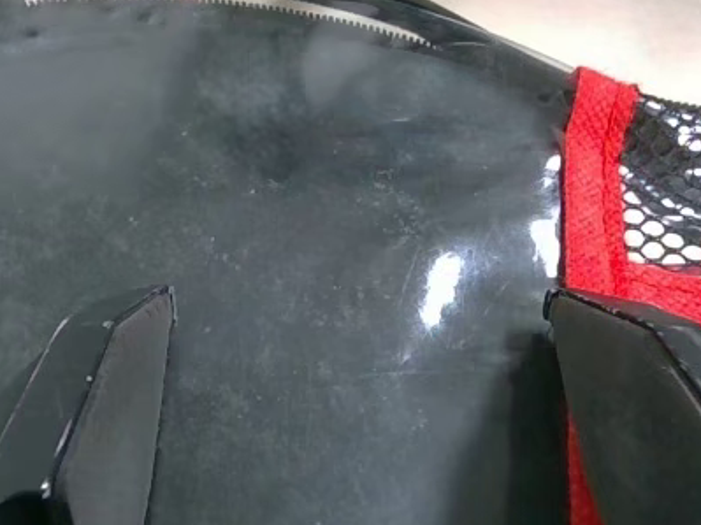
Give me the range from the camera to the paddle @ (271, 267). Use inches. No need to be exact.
5 in.
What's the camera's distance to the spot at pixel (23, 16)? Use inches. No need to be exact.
6 in.
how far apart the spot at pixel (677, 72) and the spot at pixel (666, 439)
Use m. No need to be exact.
0.14 m.
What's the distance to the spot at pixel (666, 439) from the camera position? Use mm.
73 mm.
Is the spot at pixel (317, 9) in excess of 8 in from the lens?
No.
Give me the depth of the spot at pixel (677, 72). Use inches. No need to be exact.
7 in.
